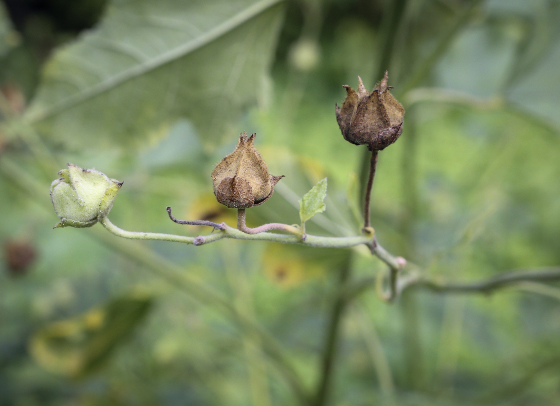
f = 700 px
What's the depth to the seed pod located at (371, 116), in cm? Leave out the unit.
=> 17.7
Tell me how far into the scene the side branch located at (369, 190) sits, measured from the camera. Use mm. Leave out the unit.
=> 189
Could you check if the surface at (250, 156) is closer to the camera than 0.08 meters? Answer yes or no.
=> No.
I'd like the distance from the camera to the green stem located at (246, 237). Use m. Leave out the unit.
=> 0.180
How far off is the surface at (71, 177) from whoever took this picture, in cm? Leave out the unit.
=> 17.2
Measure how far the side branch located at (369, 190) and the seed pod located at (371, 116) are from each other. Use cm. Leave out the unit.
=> 2.2
